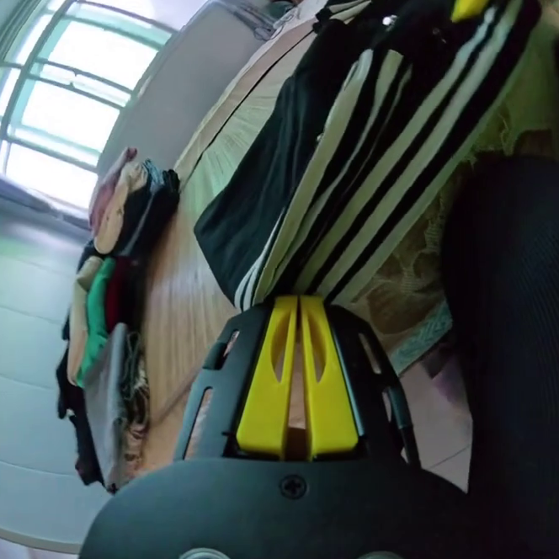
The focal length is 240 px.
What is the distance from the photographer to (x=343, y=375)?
7.6cm

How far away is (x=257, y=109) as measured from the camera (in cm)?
52.0

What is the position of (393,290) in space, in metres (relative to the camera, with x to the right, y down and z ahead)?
(0.106, 0.008, 0.205)

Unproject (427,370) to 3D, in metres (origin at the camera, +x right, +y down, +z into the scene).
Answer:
(0.409, 0.245, 0.544)

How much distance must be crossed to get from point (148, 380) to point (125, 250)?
25.91 inches

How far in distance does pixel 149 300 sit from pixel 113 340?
6.51 inches

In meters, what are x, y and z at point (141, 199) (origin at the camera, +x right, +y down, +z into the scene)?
(-0.513, -0.301, 0.779)

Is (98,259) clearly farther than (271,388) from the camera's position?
Yes

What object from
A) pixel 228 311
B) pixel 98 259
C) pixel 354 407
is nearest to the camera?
pixel 354 407

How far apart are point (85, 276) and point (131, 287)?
19.0cm

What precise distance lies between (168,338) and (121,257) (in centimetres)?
69.3

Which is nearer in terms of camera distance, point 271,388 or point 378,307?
point 271,388

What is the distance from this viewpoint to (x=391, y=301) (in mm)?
212

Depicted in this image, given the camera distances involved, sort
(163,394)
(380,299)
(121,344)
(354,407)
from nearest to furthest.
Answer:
(354,407), (380,299), (163,394), (121,344)

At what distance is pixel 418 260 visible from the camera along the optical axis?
19.1cm

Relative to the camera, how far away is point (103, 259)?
845mm

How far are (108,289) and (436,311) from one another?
0.956m

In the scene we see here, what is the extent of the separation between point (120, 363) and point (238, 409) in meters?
0.551

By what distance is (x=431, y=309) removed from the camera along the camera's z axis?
0.232 meters

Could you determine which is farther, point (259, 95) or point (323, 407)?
point (259, 95)

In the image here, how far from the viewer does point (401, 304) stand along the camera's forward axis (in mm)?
216

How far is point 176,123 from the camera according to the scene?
1.982 m

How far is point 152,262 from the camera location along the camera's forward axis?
32.73 inches
